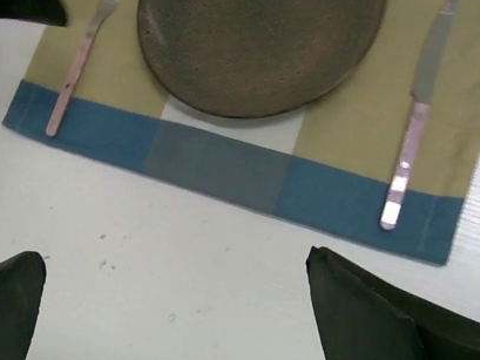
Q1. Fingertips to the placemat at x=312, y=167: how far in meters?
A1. Roughly 0.296 m.

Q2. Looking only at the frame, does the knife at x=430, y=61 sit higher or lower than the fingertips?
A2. Higher.

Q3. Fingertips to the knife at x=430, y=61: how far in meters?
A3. Roughly 0.368 m.

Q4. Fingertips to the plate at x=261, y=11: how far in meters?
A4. Roughly 0.379 m.

